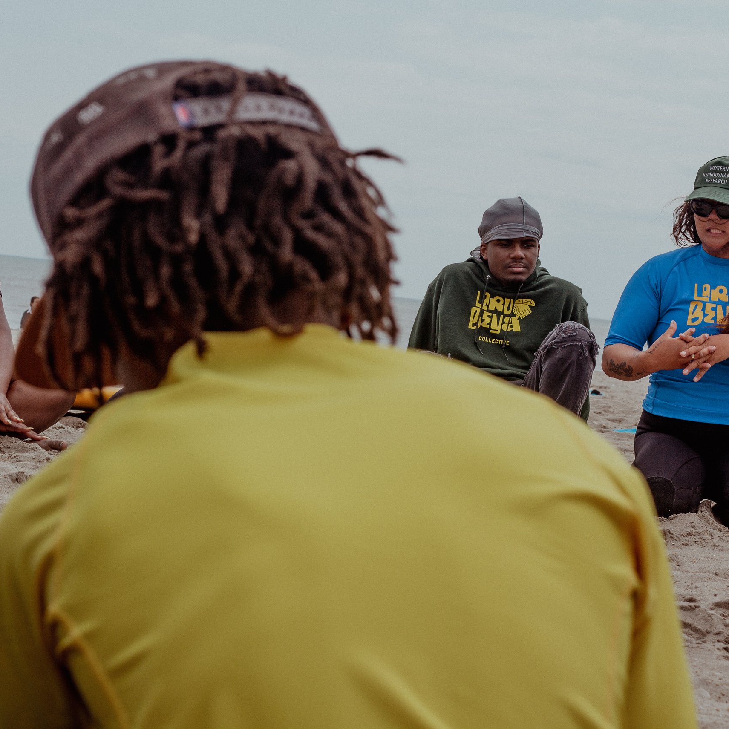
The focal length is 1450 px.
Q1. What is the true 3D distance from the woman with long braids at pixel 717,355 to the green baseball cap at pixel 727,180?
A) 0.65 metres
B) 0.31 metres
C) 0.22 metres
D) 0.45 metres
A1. D)

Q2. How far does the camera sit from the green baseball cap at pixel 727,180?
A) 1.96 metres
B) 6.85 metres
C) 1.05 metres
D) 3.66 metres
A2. D)

